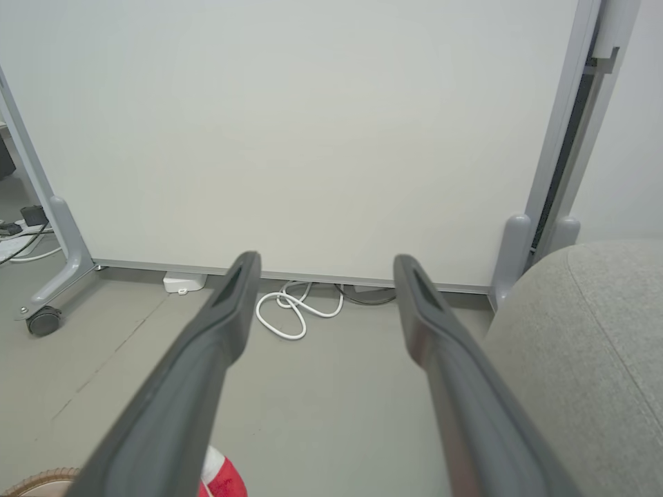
Depth of the seat near x=637, y=344 from the viewer? Measure in centimeters.
It's 21.5 cm away.
camera to the point at x=342, y=397 distance pls
Measure in centimeters.
Roughly 57.8 cm from the viewpoint.
Give me the range from the camera to the point at x=308, y=362. Measure in centimeters.
That's 64.4 cm.
I'd like to know the distance between the point at x=260, y=215 and the seat near x=637, y=344. Measure in centimeters.
About 59.5 cm.
How far off is the point at x=583, y=370 from the point at x=223, y=176? Measure in centimeters.
It's about 60.9 cm.
Which one is closer up, the point at x=224, y=254 or the point at x=583, y=370?
The point at x=583, y=370 sits closer.
how far away is the point at x=260, y=215 from the camera in this shot
Measure in centimeters.
The point at x=260, y=215 sits about 68.3 cm away.
I want to know how far the point at x=250, y=221 is from the camera. Measure in centimeters.
Depth: 69.5 cm.
